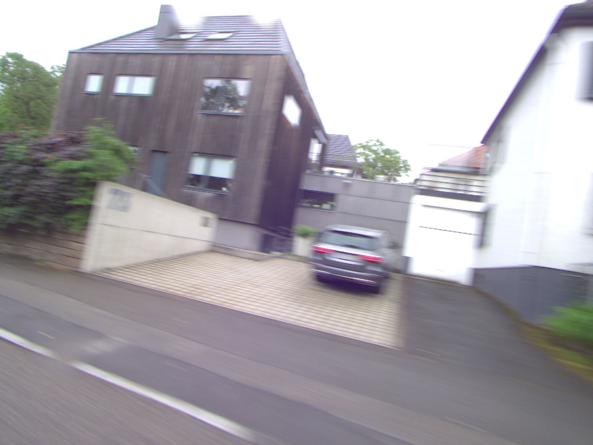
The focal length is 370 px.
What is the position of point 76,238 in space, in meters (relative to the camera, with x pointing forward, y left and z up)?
(7.40, 4.55, -0.31)

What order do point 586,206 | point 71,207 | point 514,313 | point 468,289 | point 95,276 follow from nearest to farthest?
point 95,276, point 71,207, point 586,206, point 514,313, point 468,289

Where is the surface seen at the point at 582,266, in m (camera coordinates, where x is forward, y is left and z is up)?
(8.07, -6.13, -0.92)

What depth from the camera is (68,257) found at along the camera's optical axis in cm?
739

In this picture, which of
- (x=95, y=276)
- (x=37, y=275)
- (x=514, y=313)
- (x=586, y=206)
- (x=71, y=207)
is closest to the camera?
(x=37, y=275)

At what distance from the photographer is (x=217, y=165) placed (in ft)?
44.5

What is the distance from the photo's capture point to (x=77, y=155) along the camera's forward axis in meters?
7.52

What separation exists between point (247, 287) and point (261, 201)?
5.51 m

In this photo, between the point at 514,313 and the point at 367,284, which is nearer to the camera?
the point at 367,284

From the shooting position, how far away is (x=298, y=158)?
16257 millimetres

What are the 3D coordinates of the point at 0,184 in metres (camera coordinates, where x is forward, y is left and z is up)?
(7.68, 6.39, 0.78)

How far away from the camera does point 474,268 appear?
1501cm

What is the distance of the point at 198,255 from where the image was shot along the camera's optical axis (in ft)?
34.5

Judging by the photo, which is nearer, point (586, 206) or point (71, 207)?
point (71, 207)

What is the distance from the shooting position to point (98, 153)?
7.24m

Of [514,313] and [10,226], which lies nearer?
[10,226]

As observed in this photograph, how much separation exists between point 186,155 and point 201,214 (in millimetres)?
3942

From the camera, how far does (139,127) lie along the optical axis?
1451 cm

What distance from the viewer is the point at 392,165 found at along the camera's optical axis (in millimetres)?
16670

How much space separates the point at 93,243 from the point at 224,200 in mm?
6165

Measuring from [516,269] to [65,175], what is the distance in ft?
36.0

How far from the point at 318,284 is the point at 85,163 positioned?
18.9 feet

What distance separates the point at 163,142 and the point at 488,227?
509 inches
